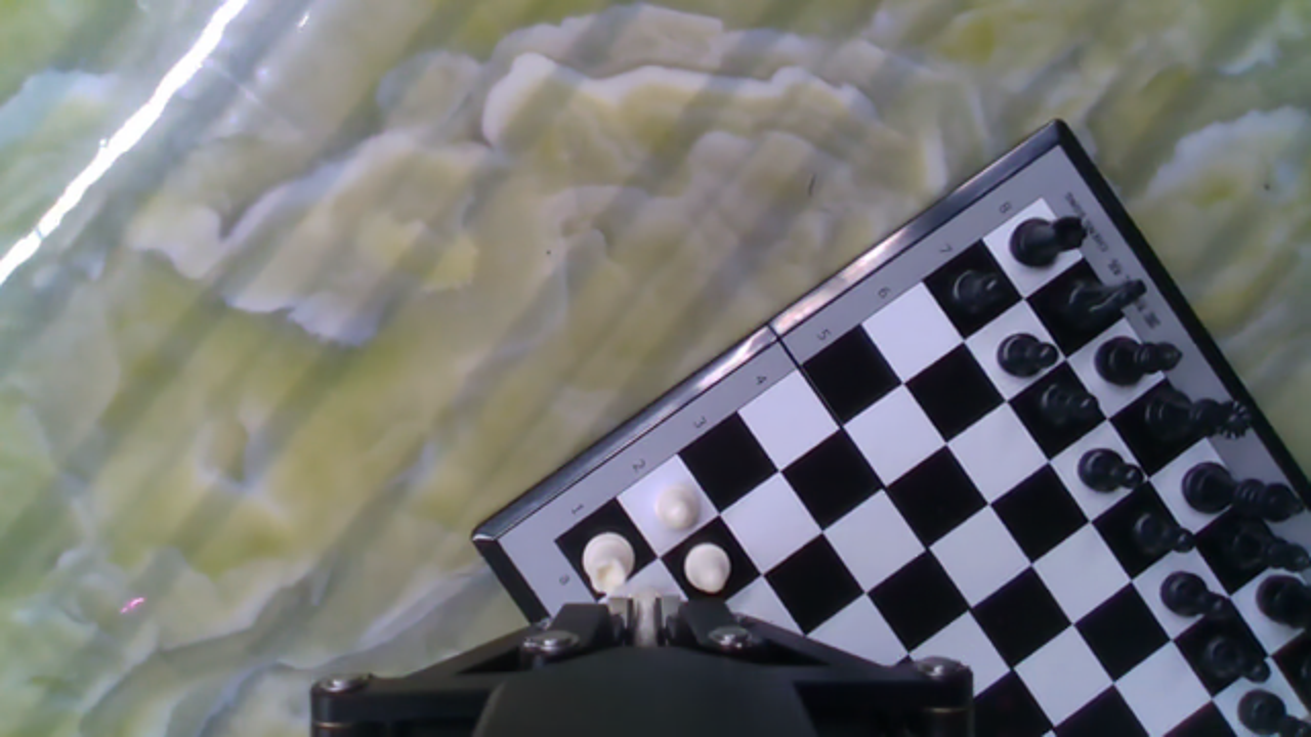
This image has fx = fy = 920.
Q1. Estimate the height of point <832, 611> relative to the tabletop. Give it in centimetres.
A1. ~1.7 cm

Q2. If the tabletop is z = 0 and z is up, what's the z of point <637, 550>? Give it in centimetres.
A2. ~1.7 cm

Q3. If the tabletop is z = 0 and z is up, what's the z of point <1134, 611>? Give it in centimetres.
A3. ~1.6 cm

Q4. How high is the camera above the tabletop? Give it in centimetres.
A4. ~29.4 cm

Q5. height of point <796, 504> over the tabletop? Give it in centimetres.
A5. ~1.6 cm

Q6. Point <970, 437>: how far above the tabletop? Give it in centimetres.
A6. ~1.6 cm

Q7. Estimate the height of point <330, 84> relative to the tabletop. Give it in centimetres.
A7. ~0.0 cm

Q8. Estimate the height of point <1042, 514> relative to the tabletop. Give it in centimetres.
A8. ~1.6 cm

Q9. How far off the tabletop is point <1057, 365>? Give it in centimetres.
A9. ~1.7 cm

